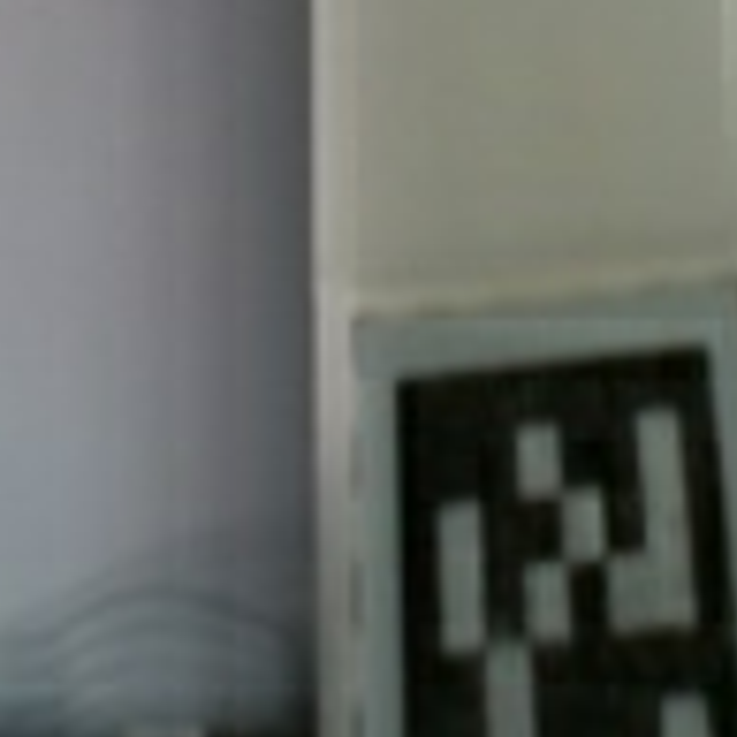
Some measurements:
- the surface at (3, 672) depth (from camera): 47 cm
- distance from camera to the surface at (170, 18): 26 cm
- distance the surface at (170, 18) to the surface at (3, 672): 25 cm
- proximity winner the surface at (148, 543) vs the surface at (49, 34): The surface at (49, 34)
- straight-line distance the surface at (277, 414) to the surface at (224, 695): 13 cm
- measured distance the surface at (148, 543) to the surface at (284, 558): 4 cm
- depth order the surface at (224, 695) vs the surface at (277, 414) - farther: The surface at (224, 695)
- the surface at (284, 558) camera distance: 39 cm
